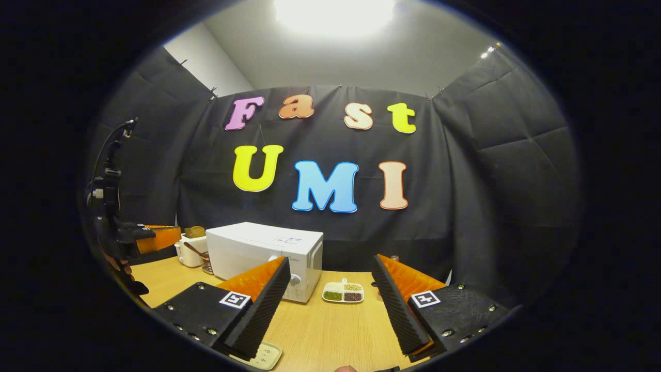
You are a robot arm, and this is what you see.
What's the camera depth reading for the spot at pixel (x=400, y=258)? I need it in millimeters. Leave out the unit.
=> 795
Is the distance from the camera to the spot at pixel (x=299, y=81) greater than the distance to the spot at pixel (x=381, y=145)?
=> Yes
Which one's nearer, the spot at pixel (x=208, y=247) or the spot at pixel (x=393, y=267)?
=> spot at pixel (x=393, y=267)
please estimate depth for the spot at pixel (x=270, y=252)
I need it in millimeters. Leave out the unit.
=> 441
Need depth of the spot at pixel (x=269, y=215) from the camera. I need it in millimeters. Leave out the unit.
=> 885
The spot at pixel (x=381, y=145) and the spot at pixel (x=269, y=215): distance? I need it in millimeters. Leave out the unit.
=> 796
How far do you reckon the spot at pixel (x=299, y=81) is from the spot at pixel (x=393, y=267)? I need it in millimeters. Leave out the unit.
=> 2955
